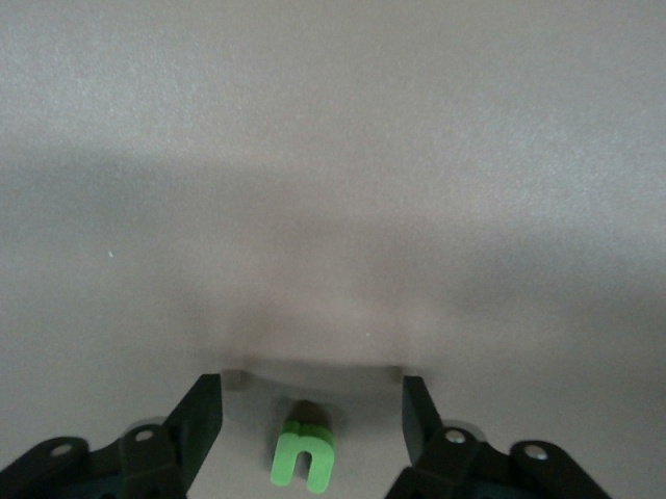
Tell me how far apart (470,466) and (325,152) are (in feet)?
0.34

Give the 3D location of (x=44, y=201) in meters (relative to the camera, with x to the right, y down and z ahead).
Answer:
(-0.105, -0.019, 0.144)

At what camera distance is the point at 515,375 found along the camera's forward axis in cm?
15.4

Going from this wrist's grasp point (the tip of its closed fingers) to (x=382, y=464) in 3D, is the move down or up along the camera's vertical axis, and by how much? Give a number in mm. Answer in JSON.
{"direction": "down", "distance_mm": 22}

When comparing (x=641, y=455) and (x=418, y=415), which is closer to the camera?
(x=418, y=415)

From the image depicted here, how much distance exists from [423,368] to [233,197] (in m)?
0.10

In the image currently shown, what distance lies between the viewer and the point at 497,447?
159mm

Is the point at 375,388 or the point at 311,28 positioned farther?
the point at 375,388

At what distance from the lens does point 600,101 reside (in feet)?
0.45

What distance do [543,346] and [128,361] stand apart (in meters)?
0.16

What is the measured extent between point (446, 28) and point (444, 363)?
119mm

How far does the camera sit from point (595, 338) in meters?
0.15

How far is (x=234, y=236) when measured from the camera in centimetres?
14.5

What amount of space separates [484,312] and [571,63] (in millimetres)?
91

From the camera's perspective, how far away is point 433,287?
14.8 centimetres

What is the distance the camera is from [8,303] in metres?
0.15

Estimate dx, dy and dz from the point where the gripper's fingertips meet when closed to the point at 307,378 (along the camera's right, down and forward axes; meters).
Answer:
(-0.001, -0.014, -0.010)

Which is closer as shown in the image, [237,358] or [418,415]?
[418,415]

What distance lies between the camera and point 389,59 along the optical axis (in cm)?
13.5

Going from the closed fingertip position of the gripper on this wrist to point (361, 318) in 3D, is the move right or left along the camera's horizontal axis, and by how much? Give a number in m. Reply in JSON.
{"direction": "right", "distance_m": 0.020}

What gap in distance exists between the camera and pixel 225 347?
0.501ft

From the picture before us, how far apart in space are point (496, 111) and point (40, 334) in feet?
0.61

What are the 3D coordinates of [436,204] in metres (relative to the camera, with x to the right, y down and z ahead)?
(0.036, -0.018, 0.143)

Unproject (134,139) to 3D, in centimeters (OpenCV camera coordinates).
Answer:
(-7.0, -4.0, 14.0)

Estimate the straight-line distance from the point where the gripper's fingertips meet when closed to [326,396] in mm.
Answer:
13
